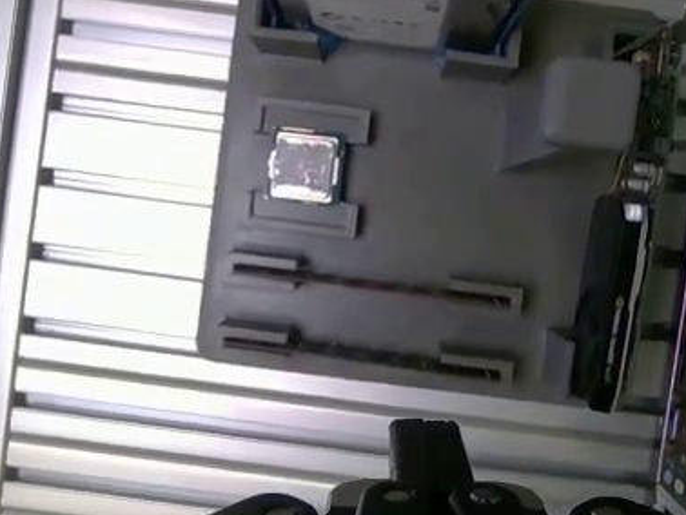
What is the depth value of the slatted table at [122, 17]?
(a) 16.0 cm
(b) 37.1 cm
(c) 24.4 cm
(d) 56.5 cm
(b) 37.1 cm
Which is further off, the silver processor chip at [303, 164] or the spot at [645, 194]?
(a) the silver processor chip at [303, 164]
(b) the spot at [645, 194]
(a) the silver processor chip at [303, 164]
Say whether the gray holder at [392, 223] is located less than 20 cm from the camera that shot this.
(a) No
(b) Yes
(a) No
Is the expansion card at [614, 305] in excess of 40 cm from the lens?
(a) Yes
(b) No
(b) No
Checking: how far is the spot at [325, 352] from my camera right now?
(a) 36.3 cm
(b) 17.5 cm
(a) 36.3 cm
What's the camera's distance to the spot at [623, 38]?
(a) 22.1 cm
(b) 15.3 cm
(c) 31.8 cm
(c) 31.8 cm
